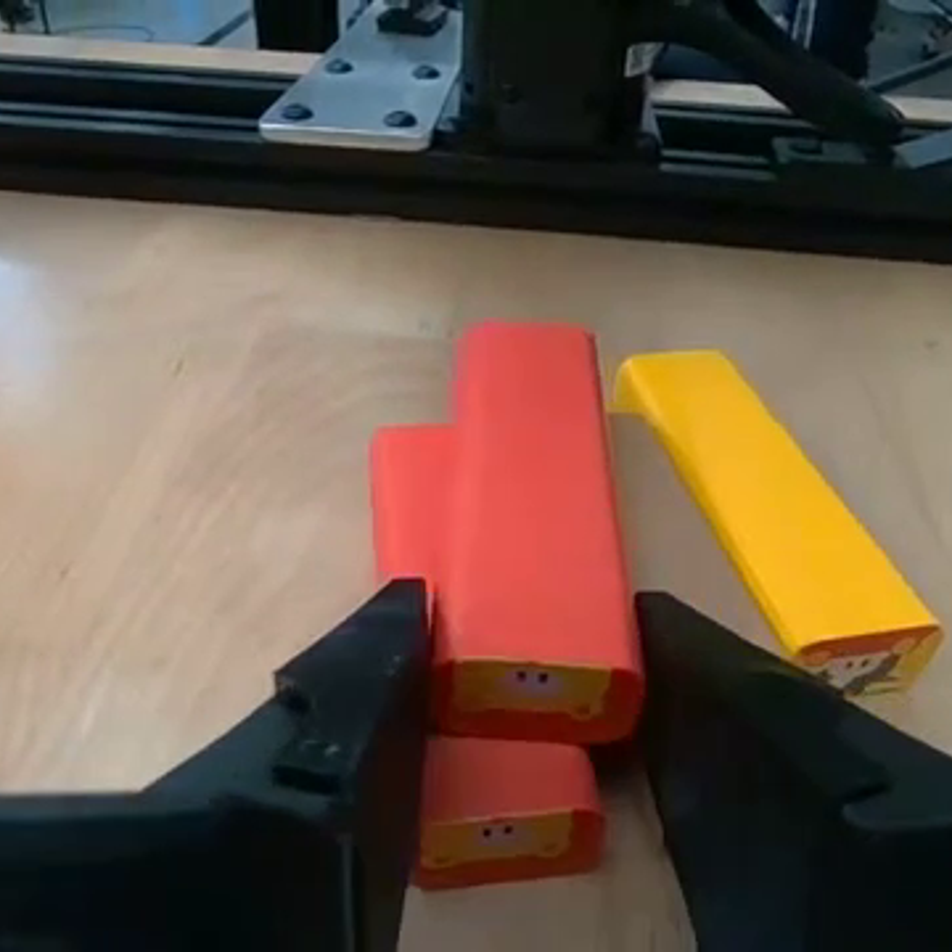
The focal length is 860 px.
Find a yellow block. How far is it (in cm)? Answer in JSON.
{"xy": [852, 622], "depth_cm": 11.4}
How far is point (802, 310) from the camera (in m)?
0.213
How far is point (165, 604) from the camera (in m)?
0.135
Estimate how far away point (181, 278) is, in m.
0.218
